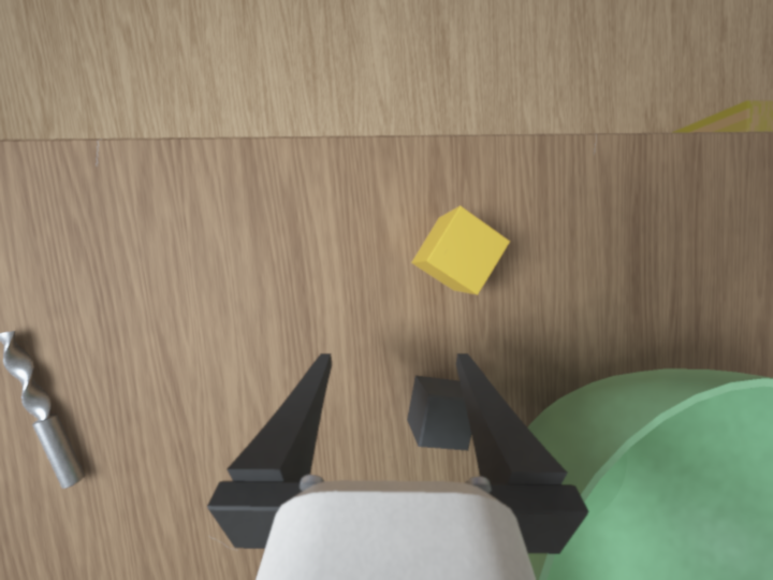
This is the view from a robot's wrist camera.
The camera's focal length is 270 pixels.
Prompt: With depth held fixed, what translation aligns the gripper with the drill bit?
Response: left 164 millimeters / down 30 millimeters

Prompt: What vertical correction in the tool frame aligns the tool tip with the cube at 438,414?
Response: down 36 millimeters

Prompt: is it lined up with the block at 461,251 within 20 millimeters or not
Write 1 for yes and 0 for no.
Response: 0

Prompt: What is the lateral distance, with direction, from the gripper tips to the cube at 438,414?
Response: right 23 millimeters

